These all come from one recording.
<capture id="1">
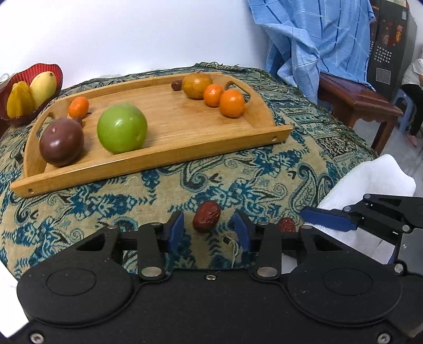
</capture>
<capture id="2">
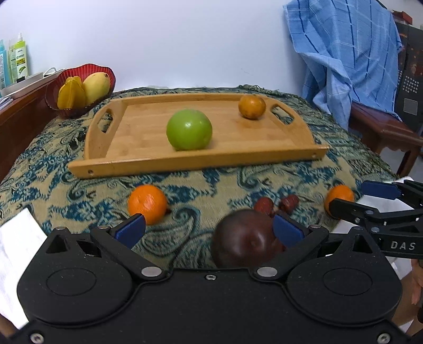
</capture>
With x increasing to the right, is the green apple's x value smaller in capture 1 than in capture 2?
Yes
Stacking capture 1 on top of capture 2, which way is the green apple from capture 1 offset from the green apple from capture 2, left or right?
Left
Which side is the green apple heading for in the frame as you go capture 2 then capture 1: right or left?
Left
